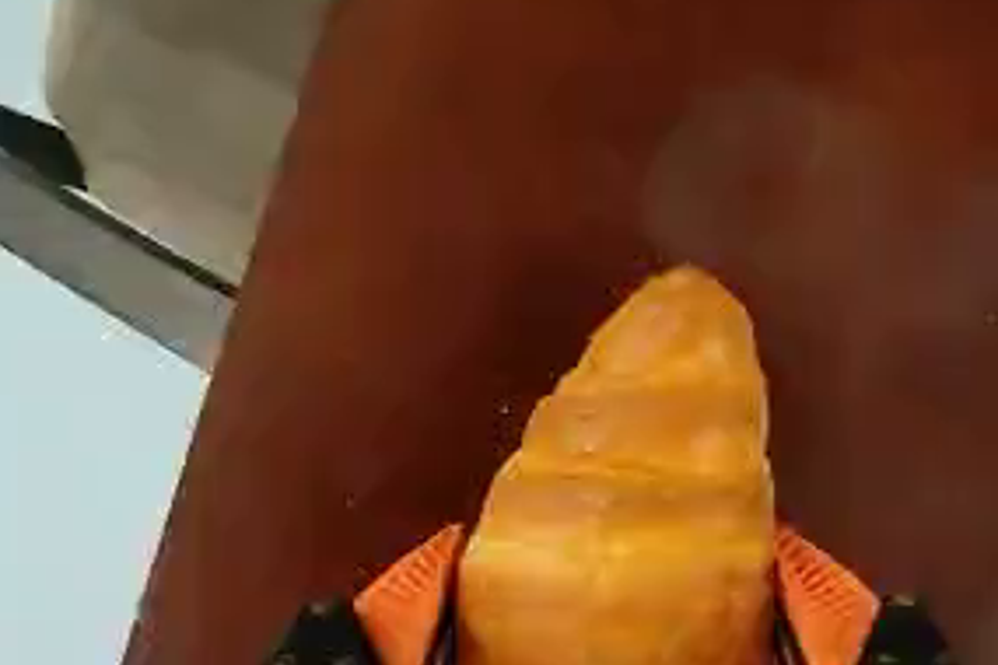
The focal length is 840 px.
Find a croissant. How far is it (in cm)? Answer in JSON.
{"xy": [621, 551], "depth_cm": 15.2}
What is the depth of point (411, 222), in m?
0.19
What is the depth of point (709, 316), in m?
0.16
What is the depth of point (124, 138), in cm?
47.1
